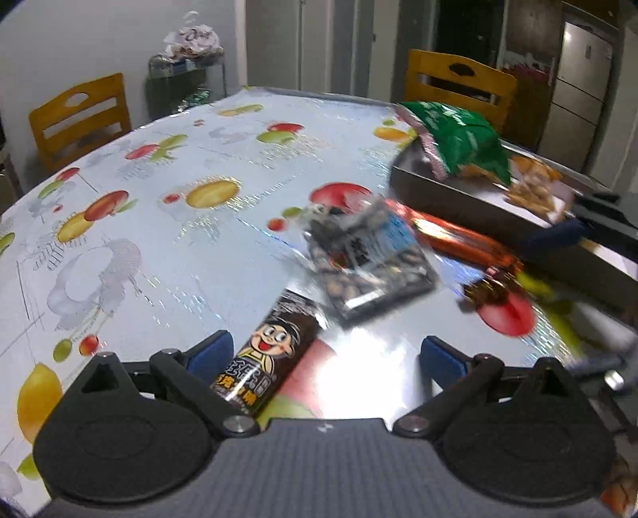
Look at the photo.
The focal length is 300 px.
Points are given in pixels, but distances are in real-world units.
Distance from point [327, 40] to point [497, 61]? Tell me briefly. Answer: Somewhere around 229.2 cm.
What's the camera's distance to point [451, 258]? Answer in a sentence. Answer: It's about 21.6 cm away.
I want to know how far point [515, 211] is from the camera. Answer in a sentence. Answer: That's 26.9 cm.
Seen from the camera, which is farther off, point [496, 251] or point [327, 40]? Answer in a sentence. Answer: Point [327, 40] is further away.
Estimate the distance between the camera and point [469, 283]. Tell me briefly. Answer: About 19.7 cm from the camera.
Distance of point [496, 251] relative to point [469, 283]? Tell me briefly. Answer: Close to 4.0 cm.
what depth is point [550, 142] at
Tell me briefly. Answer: Somewhere near 227.1 cm.
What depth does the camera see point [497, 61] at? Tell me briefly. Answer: Maybe 249.2 cm.
